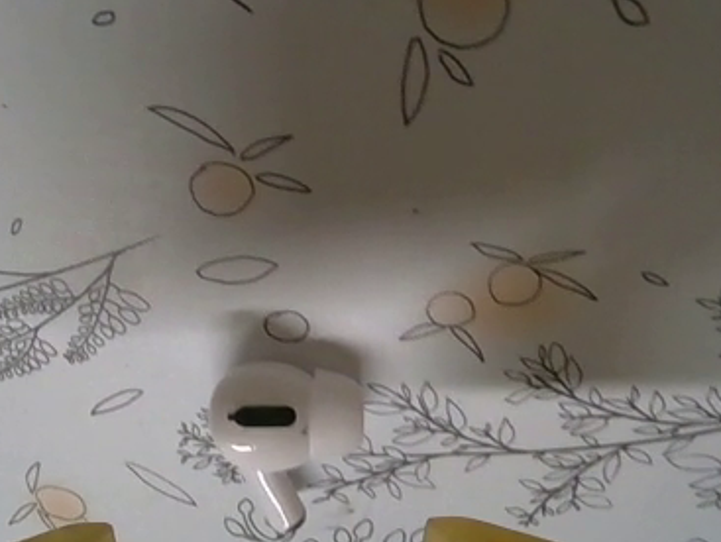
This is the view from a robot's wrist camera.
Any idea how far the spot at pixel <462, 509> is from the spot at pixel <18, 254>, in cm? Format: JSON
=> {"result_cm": 8.0}
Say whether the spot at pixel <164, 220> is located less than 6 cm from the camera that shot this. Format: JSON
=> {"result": false}
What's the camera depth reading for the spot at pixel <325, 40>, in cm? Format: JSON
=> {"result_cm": 8.9}
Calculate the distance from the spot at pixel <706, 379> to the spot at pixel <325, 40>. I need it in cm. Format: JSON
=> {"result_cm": 6.8}
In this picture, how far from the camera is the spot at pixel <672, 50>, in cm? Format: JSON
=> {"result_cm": 8.7}
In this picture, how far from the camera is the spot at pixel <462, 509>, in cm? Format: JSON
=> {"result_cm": 12.6}
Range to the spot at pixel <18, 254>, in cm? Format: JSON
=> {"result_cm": 10.7}
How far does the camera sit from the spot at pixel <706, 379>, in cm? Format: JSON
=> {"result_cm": 10.9}
